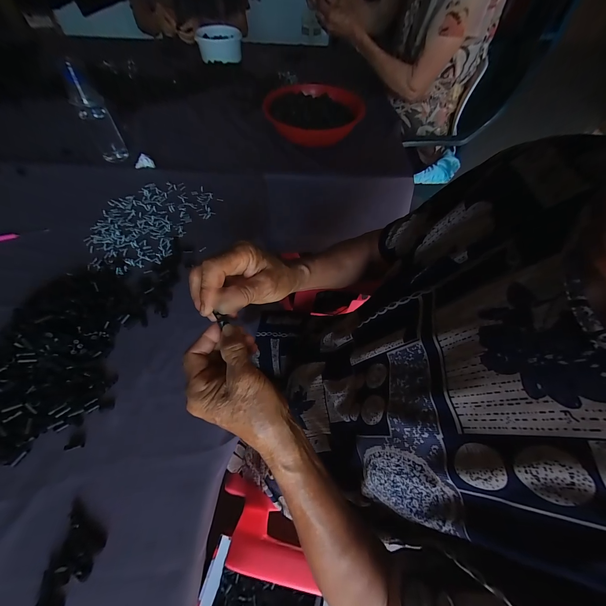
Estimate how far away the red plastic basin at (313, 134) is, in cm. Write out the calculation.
Edges: (262, 108), (366, 108)
True size ≈ 26.8 cm
Size in pixels = 366 - 262 = 104 px
Focal length ≈ 260 px
Depth = focal length * true size / size in pixels = 260 * 26.8 / 104 = 67.0 cm
